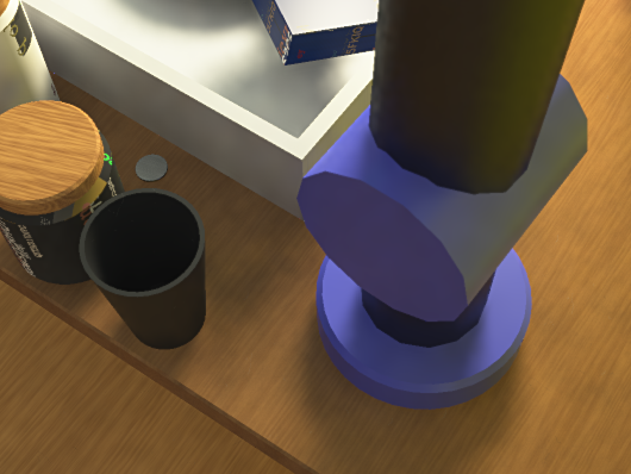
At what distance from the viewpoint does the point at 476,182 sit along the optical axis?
17.22 inches

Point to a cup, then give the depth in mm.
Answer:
(149, 259), 630 mm

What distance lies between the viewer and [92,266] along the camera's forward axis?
22.32 inches

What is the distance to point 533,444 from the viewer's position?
594 mm

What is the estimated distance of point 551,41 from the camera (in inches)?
14.44

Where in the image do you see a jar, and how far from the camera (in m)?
[45, 184], 0.578 m

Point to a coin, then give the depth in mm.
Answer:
(151, 168), 704 mm

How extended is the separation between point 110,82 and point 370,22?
19.4cm

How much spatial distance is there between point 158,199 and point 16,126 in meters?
0.105

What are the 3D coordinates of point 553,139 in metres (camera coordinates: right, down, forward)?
(0.115, -0.047, 0.475)

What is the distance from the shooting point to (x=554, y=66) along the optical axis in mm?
390

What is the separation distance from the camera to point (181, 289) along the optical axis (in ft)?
1.828

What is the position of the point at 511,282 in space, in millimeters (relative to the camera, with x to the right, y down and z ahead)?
(123, 29, 612)

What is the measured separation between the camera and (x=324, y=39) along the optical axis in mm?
677

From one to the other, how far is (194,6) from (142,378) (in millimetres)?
748

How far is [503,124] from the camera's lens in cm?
40.3
